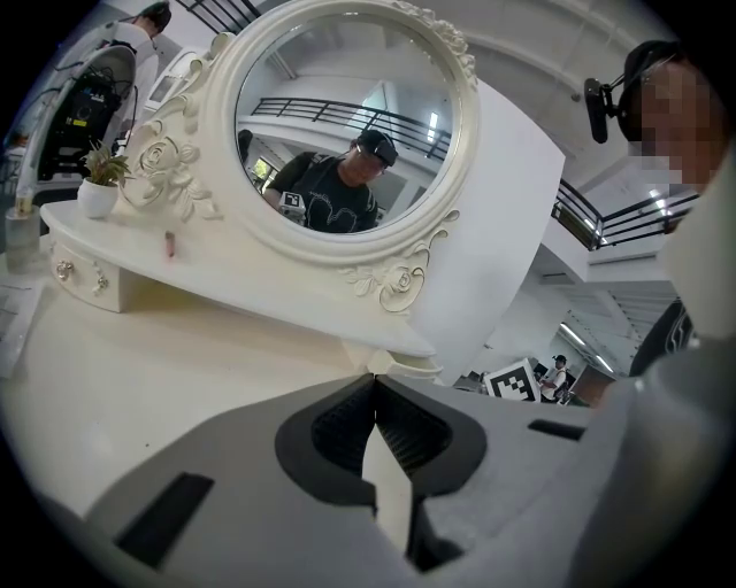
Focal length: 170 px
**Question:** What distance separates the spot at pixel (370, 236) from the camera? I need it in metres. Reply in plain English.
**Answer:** The camera sees the spot at pixel (370, 236) at a depth of 0.321m.

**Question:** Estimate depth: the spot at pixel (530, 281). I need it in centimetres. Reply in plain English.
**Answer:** The spot at pixel (530, 281) has a depth from the camera of 273.9cm.

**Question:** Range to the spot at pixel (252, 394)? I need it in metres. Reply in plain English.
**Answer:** In camera coordinates, the spot at pixel (252, 394) has a depth of 0.165m.

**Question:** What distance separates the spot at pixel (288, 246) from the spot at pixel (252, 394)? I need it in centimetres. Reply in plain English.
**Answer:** distance from the spot at pixel (288, 246) to the spot at pixel (252, 394) is roughly 21.7cm

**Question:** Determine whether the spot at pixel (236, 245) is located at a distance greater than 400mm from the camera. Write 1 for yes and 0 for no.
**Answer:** 0

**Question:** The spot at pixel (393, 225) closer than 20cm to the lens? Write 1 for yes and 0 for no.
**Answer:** 0

